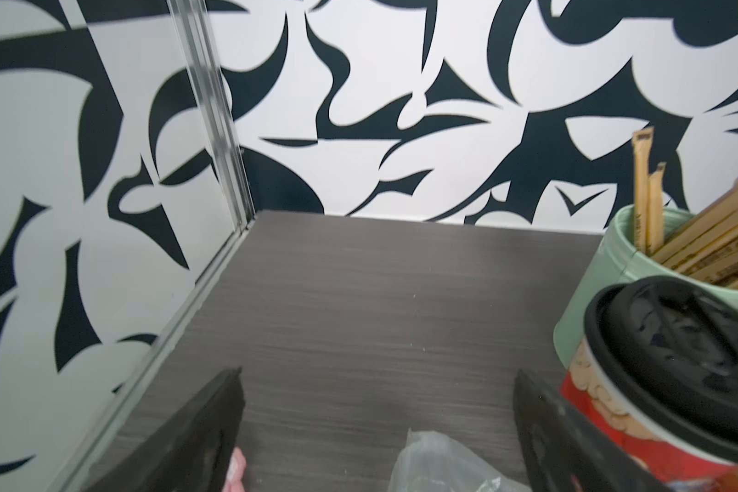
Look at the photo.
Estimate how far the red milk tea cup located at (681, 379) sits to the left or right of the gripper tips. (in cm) 13.5 cm right
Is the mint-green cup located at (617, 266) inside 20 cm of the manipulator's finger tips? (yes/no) No
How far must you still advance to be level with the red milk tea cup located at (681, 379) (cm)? 2.7 cm
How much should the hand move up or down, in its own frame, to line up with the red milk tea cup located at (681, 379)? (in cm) 3.2 cm down
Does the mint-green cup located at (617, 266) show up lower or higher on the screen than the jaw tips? Higher
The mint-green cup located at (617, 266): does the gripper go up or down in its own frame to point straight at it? Down
